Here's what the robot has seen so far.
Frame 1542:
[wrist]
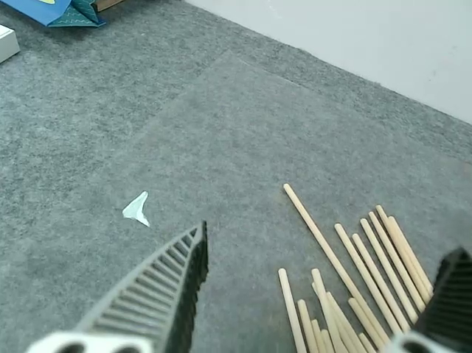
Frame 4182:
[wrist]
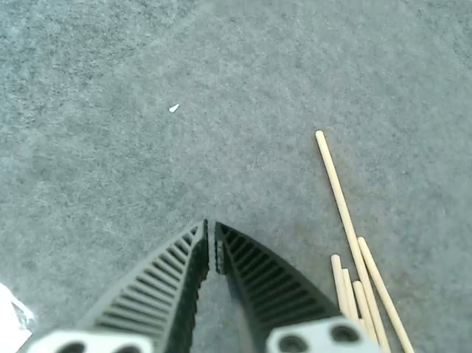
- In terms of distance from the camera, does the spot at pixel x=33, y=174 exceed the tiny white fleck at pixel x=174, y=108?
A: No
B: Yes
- A: No
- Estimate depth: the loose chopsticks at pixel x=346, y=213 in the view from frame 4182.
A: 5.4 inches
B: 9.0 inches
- B: 9.0 inches
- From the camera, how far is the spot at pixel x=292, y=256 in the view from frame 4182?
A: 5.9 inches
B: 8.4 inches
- B: 8.4 inches
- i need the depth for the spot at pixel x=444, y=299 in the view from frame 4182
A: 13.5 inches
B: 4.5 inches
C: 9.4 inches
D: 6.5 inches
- C: 9.4 inches
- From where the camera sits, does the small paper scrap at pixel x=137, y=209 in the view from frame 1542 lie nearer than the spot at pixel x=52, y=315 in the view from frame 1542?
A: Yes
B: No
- B: No
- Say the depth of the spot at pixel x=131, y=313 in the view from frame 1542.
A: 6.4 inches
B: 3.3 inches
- B: 3.3 inches
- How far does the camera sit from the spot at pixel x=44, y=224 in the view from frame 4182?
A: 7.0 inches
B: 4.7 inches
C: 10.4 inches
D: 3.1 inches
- A: 7.0 inches
